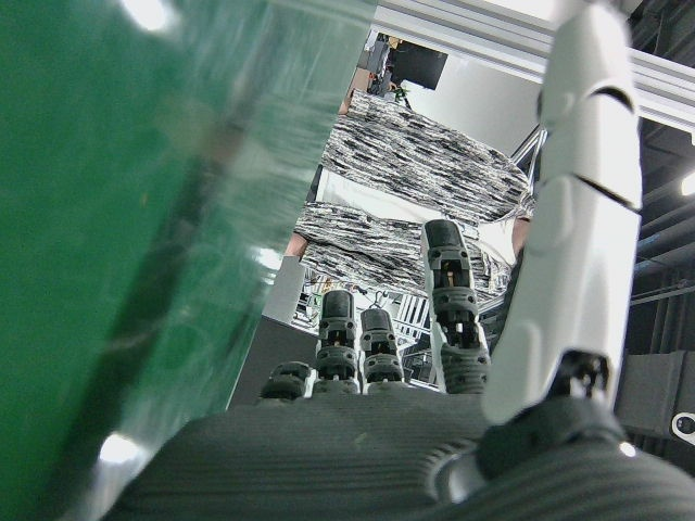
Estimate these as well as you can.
Looking at the spot at pixel <480, 200> and the spot at pixel <158, 38>, the camera sits closer to the spot at pixel <158, 38>.
The camera is separated from the spot at pixel <543, 167> by 9 cm.
From the camera's viewpoint, the farther of the spot at pixel <193, 267> and the spot at pixel <447, 178> is the spot at pixel <447, 178>.
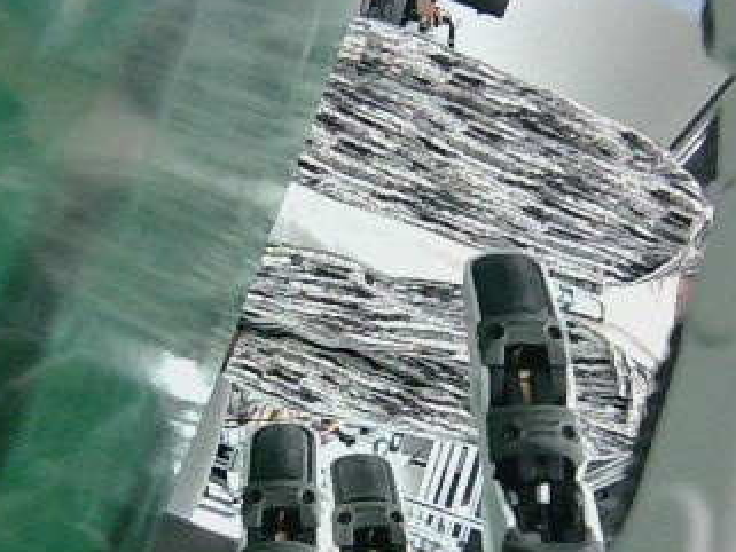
Looking at the spot at pixel <209, 113> and the spot at pixel <340, 486>, the camera sits closer to the spot at pixel <209, 113>.
The camera is separated from the spot at pixel <81, 51> by 9 cm.
From the camera's viewpoint, the farther of the spot at pixel <154, 97> and the spot at pixel <218, 225> is the spot at pixel <218, 225>.
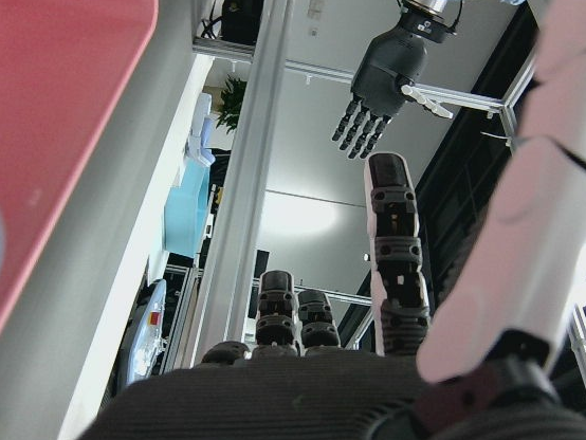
Looking at the spot at pixel <54, 46> and the spot at pixel <553, 237>, the camera sits closer to the spot at pixel <553, 237>.
The camera is separated from the spot at pixel <246, 274> by 51 cm.
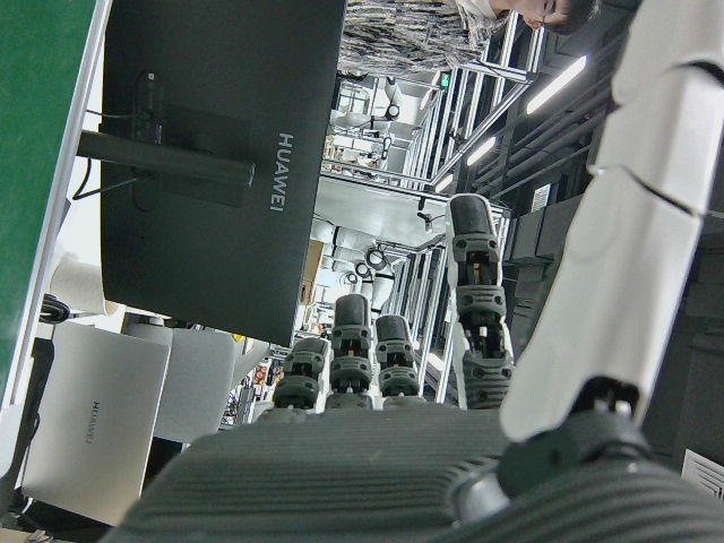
Looking at the spot at pixel <255, 424> and the spot at pixel <482, 229>, the camera sits closer to the spot at pixel <255, 424>.
The camera is separated from the spot at pixel <428, 20> by 151 cm.
